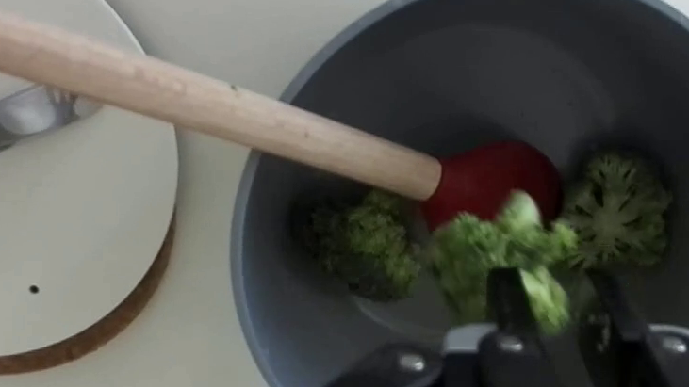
Report the depth value at the spot at x=655, y=164.
Answer: 32.4 centimetres.
What depth does the camera see the wooden spatula at pixel x=192, y=100 at?
Answer: 19.6 centimetres.
distance from camera to the spot at x=395, y=212?
Answer: 30.6 centimetres.
